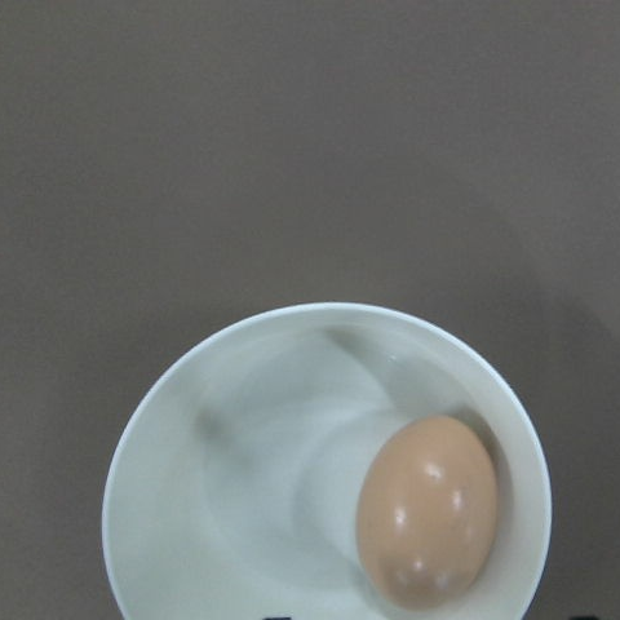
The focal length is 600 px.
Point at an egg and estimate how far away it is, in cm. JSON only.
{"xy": [428, 503], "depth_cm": 16.9}
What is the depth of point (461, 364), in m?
0.171
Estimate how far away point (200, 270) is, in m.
0.198
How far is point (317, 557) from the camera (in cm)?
20.3
